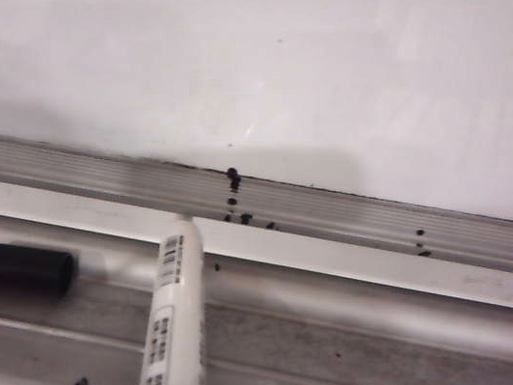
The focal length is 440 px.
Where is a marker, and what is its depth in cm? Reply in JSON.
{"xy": [170, 351], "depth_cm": 10.3}
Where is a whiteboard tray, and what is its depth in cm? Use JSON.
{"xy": [359, 321], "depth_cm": 14.9}
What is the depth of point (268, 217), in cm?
14.9
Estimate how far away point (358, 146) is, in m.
0.134
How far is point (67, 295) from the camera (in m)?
0.147
